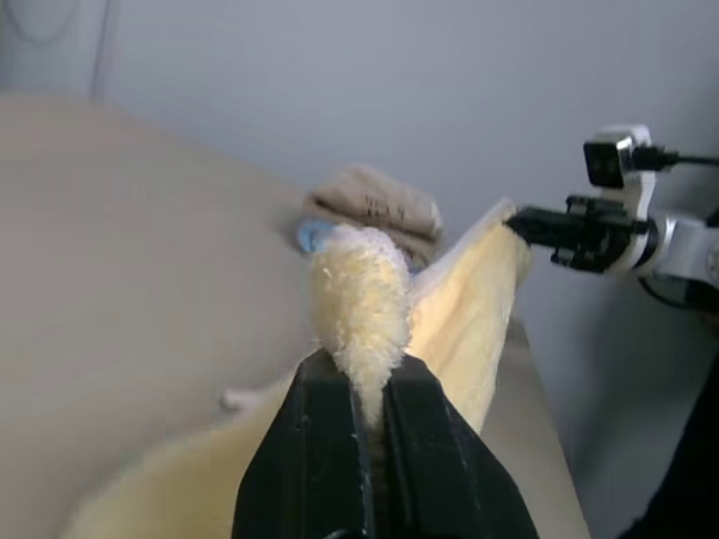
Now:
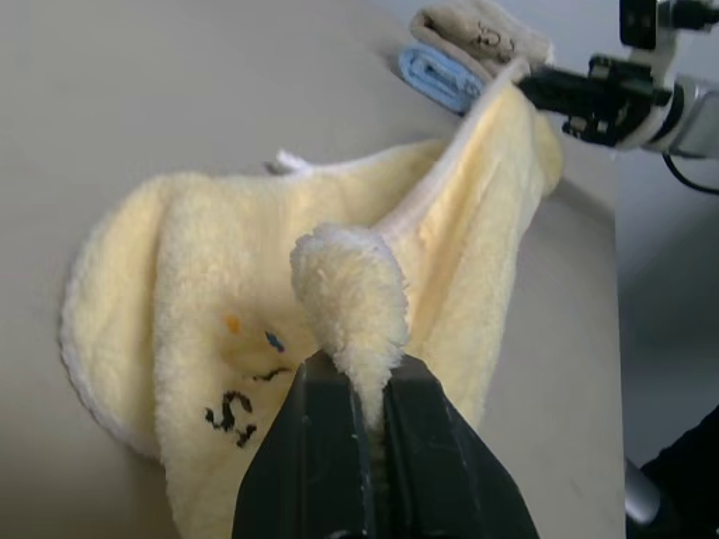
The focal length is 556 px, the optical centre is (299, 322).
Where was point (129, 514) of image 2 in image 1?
out of view
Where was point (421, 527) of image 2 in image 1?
on the gripper
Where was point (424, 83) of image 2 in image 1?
hidden
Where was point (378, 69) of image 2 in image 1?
[280, 251]
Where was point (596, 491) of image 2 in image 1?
out of view
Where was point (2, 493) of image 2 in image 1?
out of view
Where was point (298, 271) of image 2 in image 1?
moved
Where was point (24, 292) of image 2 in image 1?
out of view
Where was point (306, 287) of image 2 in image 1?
moved
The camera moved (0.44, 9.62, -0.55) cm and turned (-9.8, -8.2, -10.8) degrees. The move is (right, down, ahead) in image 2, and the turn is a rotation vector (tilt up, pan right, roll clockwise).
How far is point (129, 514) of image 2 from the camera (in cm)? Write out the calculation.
Same point in image 1: out of view, so can't triangulate
Depth by eye ≈ 13.5 cm
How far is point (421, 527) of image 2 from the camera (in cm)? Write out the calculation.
Same point in image 1: it moves with the camera, so can't triangulate
Depth by eye ≈ 5.9 cm
